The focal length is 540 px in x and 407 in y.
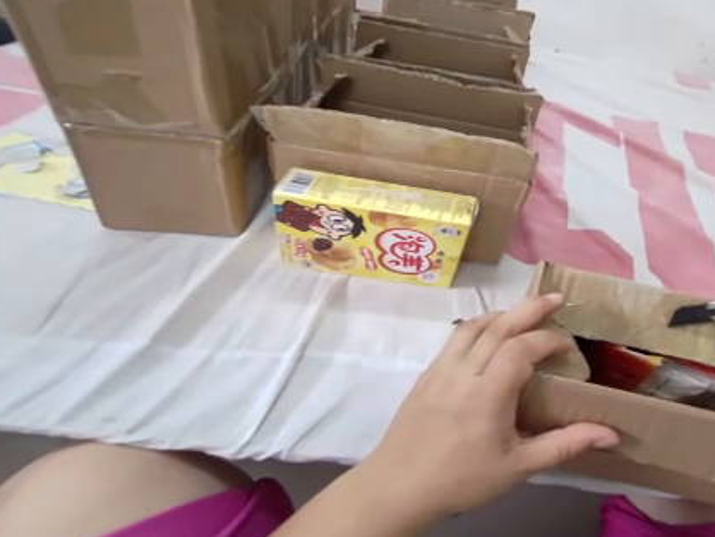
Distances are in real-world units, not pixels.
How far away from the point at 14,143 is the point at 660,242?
71.8 cm

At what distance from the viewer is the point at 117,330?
488 millimetres

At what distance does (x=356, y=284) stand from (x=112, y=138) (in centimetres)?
24.0

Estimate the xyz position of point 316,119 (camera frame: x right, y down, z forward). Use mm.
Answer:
(-32, -147, 416)

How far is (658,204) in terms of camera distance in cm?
61.8

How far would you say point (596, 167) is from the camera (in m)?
0.675

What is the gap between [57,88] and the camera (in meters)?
0.431

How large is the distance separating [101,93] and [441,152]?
24.1 centimetres

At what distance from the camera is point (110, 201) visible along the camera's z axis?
53.0cm

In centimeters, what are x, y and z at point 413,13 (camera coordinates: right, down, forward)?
(6.2, -43.6, 66.1)

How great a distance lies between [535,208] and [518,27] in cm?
35.6

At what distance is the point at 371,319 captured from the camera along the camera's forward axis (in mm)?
488

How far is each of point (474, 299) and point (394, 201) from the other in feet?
0.482

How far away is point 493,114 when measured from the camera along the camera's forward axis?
1.477ft

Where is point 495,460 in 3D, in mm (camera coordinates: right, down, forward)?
(71, 127, 287)

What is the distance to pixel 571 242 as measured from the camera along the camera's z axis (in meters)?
0.557

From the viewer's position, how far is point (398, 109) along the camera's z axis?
487 mm

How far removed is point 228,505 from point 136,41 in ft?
1.285
